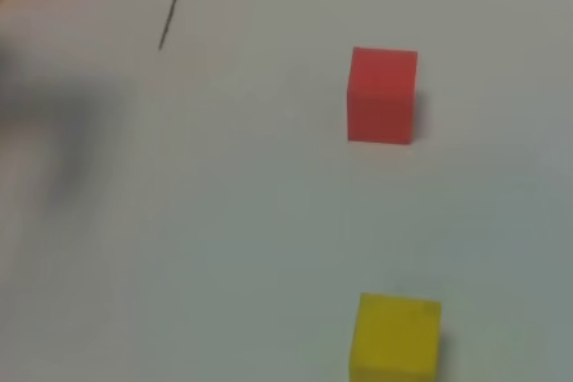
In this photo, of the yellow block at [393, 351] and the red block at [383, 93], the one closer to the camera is the yellow block.
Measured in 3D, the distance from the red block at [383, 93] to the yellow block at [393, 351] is 7 inches.
